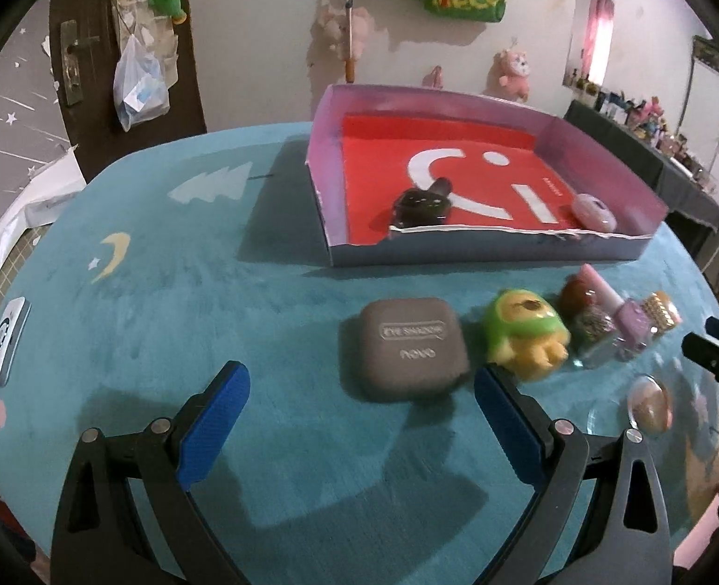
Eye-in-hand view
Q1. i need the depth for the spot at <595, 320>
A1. 122 mm.

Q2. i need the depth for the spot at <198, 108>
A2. 970 mm.

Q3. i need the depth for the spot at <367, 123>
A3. 285 mm.

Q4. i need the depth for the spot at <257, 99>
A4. 1021 mm.

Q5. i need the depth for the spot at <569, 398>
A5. 118 mm.

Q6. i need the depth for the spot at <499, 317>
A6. 122 mm.

